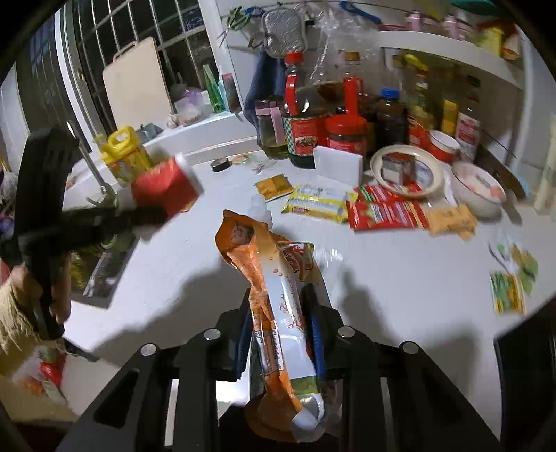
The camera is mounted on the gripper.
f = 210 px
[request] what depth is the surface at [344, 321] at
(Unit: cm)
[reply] roughly 21.9 cm
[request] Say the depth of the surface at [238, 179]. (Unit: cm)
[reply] roughly 46.9 cm
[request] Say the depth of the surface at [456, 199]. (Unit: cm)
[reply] roughly 28.6 cm
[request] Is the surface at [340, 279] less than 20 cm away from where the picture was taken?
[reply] no
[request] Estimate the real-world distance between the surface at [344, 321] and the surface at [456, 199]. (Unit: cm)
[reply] roughly 30.6 cm
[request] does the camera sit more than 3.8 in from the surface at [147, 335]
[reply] yes
